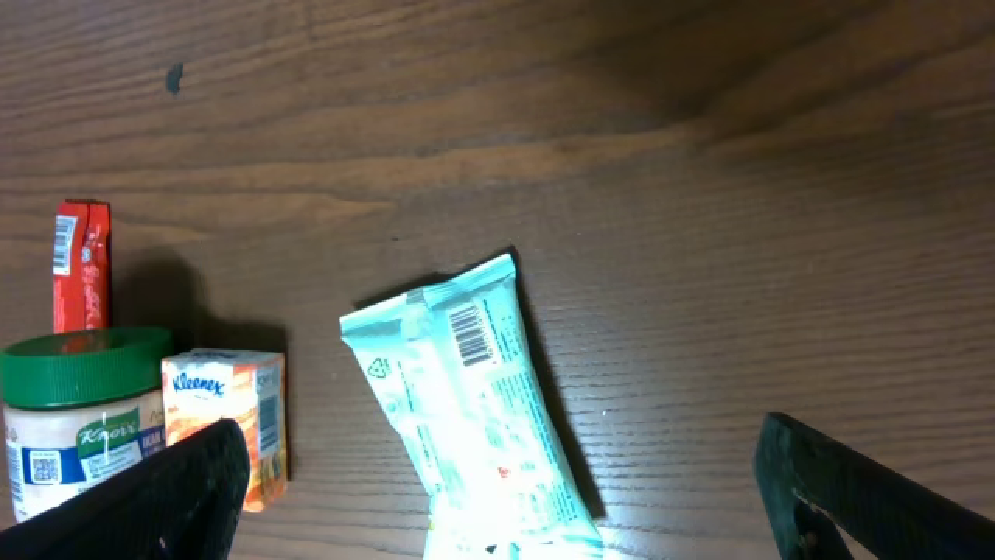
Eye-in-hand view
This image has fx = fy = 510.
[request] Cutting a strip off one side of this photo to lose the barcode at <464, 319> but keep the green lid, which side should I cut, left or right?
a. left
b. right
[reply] b
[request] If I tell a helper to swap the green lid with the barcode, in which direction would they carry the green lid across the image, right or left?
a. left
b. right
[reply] b
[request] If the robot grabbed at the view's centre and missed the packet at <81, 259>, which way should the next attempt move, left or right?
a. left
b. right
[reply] a
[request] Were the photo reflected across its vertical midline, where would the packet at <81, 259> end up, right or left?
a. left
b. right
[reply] b
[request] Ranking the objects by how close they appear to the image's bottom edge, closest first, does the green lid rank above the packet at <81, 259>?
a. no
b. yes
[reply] b
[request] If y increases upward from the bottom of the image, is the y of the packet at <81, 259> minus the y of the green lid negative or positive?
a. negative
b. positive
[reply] b
